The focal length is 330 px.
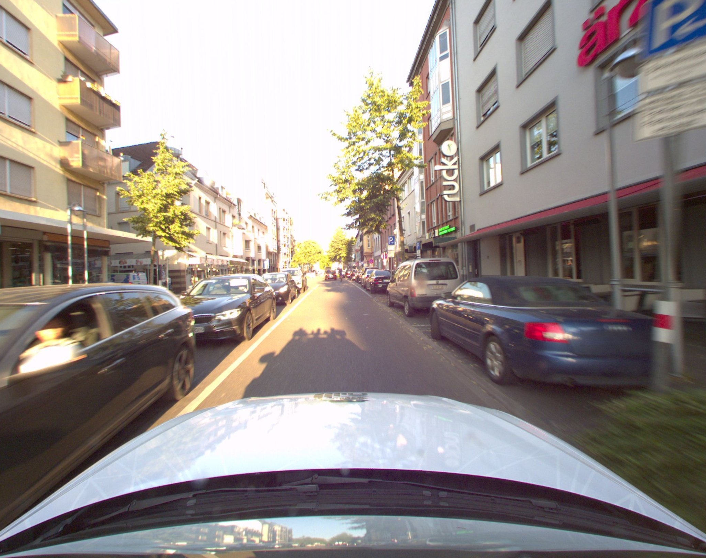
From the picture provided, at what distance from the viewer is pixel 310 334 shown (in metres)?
7.85

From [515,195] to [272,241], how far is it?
57.2 m

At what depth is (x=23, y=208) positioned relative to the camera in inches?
526

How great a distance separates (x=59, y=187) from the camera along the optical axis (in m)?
15.2

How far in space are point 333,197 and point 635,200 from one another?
12275mm

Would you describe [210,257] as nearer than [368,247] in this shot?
Yes

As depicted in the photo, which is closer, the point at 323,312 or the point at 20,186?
the point at 323,312

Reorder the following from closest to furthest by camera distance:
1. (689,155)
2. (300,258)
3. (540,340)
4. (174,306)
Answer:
(540,340) → (174,306) → (689,155) → (300,258)

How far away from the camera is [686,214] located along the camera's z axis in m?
6.59

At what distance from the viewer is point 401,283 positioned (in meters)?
10.7

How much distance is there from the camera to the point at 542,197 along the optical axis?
35.7 feet

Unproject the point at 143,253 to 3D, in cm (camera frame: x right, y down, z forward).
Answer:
(-1856, -224, 2836)

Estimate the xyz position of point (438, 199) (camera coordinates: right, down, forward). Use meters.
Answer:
(5.44, -5.07, 21.47)

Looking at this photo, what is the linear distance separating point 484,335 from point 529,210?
8.49 metres

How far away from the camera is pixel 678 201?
653cm

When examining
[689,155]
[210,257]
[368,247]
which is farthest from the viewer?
[368,247]

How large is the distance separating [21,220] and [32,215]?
3223mm

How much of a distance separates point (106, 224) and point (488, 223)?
20.5 meters

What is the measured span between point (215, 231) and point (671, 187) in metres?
37.1

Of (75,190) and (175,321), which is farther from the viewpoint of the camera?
(75,190)

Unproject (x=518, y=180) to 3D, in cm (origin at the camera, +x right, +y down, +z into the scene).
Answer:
(597, -352, 1220)

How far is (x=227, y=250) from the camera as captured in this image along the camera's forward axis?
4009 cm

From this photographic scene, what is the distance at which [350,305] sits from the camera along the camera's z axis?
13.9m
